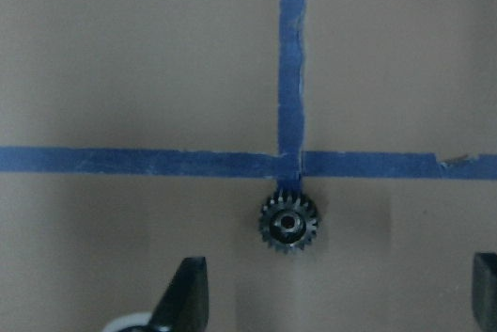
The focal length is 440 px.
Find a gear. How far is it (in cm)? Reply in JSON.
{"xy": [288, 221], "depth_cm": 16.2}
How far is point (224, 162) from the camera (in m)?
0.17
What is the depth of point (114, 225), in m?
0.17
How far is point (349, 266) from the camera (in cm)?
17.0
